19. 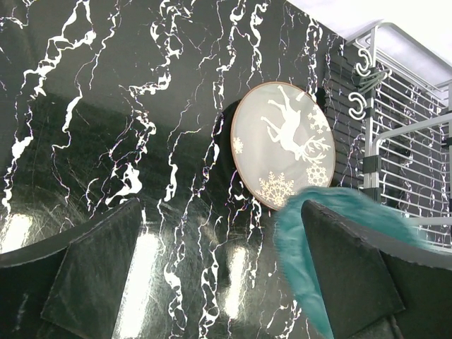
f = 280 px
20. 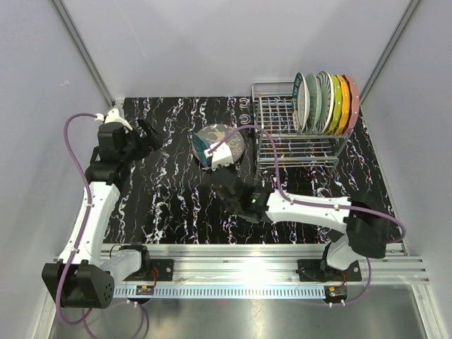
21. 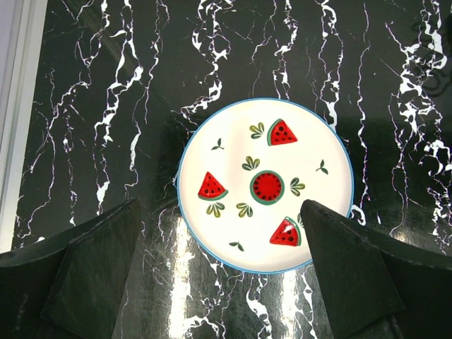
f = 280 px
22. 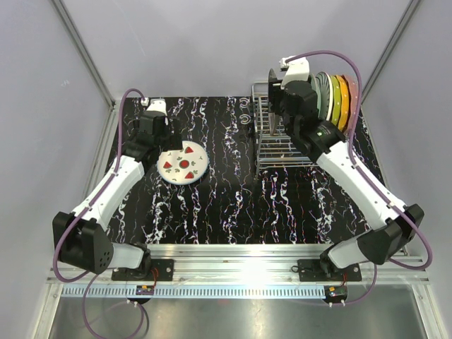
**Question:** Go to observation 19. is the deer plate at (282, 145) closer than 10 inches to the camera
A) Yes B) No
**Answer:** B) No

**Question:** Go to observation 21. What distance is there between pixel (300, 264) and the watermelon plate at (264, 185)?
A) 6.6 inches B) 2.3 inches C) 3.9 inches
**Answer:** C) 3.9 inches

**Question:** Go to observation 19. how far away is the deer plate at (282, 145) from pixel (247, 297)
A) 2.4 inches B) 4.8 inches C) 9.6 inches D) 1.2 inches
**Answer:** C) 9.6 inches

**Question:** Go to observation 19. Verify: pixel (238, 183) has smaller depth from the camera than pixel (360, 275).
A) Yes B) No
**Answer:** B) No

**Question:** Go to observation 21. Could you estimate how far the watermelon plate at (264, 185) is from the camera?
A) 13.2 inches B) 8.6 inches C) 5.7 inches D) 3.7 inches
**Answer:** A) 13.2 inches

